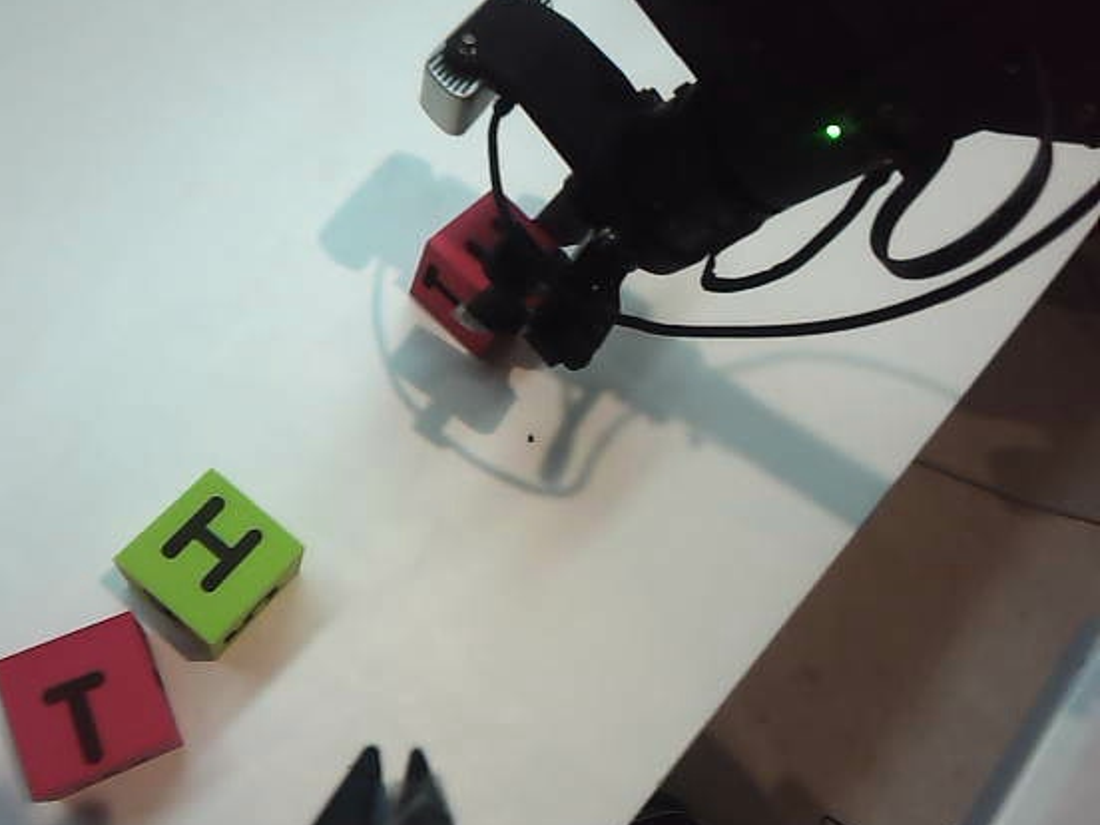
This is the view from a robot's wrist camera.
Q1. Suppose the planner flips the frame vertically. Which side, right or left, holds the red block near (x=86, y=704)?
A: left
B: right
A1. A

Q2. If you spun the picture half a turn, which of the red block near (x=86, y=704) or the green block near (x=208, y=558) would sit lower in the frame?
A: the green block
B: the red block
A2. A

